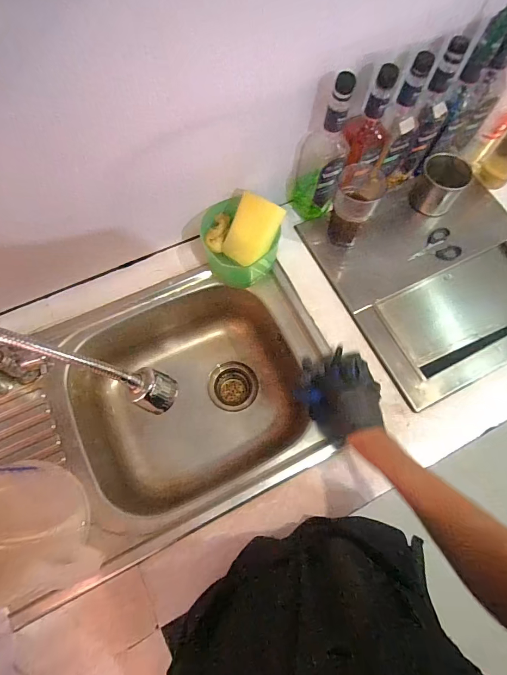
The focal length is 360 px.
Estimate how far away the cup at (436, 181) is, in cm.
73.9
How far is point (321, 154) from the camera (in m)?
0.620
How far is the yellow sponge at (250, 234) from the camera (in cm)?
66.7
